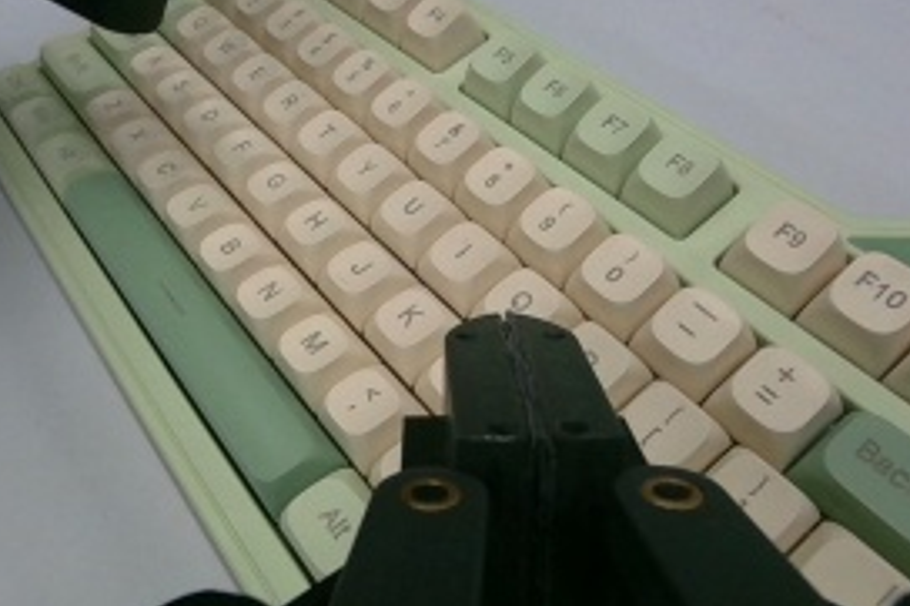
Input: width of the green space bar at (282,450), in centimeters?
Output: 1.7 centimeters.
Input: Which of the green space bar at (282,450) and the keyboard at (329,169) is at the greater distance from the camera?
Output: The keyboard.
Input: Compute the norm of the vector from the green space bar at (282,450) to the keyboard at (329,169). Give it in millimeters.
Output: 78 millimeters.
